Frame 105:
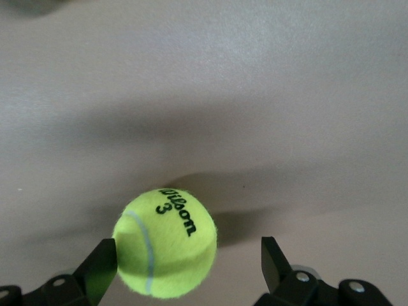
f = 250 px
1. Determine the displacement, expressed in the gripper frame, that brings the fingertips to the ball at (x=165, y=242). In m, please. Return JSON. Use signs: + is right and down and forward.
{"right_m": -0.011, "down_m": -0.015, "forward_m": -0.029}
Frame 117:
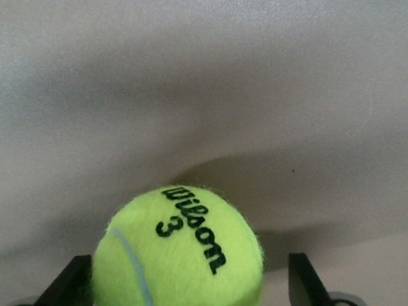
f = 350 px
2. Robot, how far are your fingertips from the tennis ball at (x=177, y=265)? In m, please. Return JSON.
{"estimate_m": 0.057}
